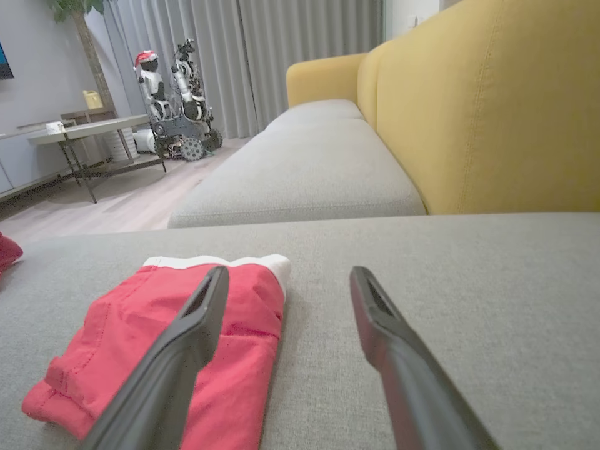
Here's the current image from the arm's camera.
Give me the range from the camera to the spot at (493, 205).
~0.53 m.
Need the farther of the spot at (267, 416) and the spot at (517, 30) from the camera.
The spot at (517, 30).
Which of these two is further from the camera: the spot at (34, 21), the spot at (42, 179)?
The spot at (34, 21).
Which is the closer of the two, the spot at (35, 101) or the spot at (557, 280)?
The spot at (557, 280).
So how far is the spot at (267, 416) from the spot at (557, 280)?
~0.27 m.
